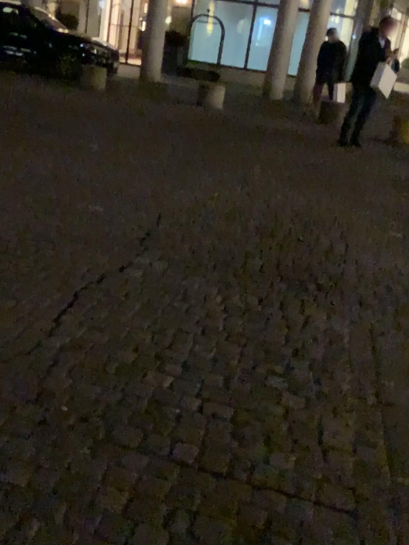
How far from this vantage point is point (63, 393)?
2.36 metres

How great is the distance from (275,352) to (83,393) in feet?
2.97

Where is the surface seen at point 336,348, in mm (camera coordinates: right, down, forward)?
(565, 325, 3119)

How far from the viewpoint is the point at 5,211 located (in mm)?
4230

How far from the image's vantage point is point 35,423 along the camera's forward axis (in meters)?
2.16

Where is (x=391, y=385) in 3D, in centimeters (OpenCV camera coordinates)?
(73, 44, 286)

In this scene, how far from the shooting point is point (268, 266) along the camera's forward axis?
13.3 feet

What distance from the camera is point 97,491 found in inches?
75.0

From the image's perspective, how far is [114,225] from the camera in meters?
4.33

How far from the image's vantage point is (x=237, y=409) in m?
2.46

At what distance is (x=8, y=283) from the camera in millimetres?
3179

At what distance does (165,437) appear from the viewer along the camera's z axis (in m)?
2.22

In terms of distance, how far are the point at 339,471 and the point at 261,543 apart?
0.46 m

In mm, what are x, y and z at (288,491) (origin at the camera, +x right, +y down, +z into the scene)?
(238, 622, 2067)
